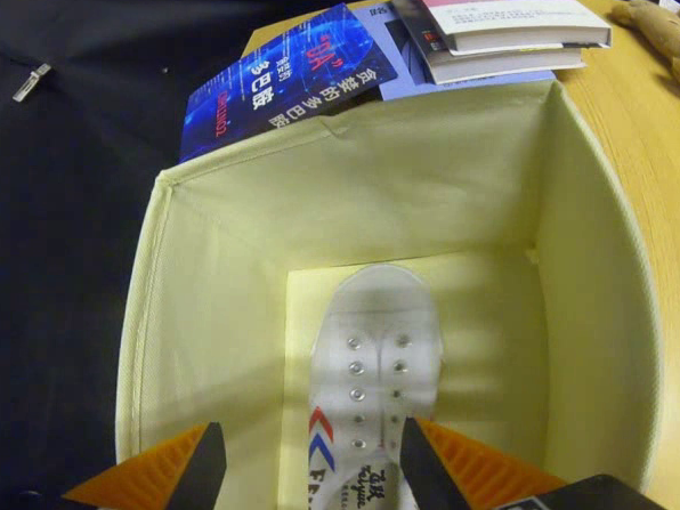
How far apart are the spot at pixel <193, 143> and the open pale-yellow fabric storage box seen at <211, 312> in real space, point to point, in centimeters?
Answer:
approx 30.8cm
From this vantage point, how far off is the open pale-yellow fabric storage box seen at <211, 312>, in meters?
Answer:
Approximately 0.206m.
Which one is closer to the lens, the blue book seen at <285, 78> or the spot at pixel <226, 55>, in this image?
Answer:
The blue book seen at <285, 78>.
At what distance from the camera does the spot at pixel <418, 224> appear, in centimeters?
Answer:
23.0cm from the camera.
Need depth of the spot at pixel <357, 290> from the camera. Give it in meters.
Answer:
0.250m from the camera.
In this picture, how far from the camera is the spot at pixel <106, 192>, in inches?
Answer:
Somewhere near 25.8in.
